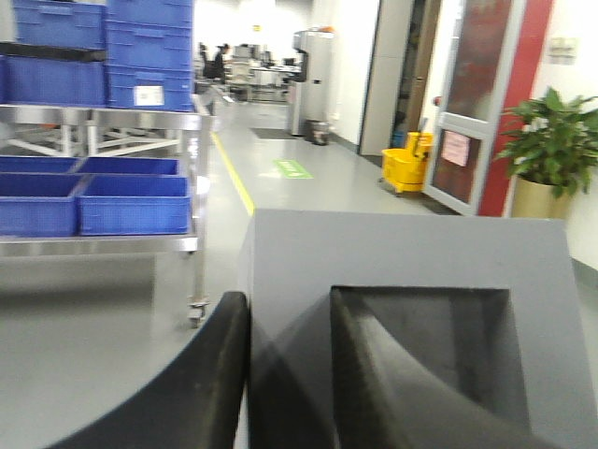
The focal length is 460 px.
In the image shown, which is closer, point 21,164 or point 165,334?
point 165,334

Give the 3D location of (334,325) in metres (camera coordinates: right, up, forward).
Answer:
(0.011, -0.028, 0.109)

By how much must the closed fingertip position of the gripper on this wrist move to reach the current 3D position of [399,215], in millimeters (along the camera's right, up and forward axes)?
(29, 27, 2)

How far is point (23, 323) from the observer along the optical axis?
1896 mm

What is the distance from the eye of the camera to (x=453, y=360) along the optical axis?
0.12 meters

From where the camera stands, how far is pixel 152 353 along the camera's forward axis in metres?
1.78

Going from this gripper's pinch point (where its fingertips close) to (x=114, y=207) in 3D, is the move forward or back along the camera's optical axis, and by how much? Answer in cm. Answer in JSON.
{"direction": "forward", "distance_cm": 169.8}

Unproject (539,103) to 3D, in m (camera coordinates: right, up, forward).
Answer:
(1.419, 0.585, 2.660)

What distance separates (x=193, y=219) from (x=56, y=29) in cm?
87.2

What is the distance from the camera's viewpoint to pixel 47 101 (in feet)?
5.67

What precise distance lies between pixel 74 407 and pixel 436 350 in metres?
1.67

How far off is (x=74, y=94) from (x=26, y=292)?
3.163 feet

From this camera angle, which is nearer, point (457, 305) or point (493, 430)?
point (493, 430)

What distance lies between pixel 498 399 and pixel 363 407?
5.5 cm

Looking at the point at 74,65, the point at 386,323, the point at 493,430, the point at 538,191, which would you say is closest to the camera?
the point at 493,430

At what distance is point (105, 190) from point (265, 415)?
2138 mm

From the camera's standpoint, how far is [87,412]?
1473mm

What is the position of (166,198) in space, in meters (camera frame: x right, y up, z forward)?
(-0.495, 0.028, 1.853)

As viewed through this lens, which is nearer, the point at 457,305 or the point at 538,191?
the point at 457,305

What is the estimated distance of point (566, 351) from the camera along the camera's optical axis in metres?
0.12

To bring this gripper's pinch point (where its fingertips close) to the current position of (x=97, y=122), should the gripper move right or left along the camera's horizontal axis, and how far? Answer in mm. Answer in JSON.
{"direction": "left", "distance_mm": 667}

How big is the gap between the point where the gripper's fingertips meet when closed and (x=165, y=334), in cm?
191.3

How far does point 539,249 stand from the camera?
12.5 cm

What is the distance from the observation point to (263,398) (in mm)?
110

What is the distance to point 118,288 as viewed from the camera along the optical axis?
2212 millimetres

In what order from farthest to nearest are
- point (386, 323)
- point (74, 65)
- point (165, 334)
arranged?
1. point (165, 334)
2. point (74, 65)
3. point (386, 323)

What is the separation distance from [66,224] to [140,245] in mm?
285
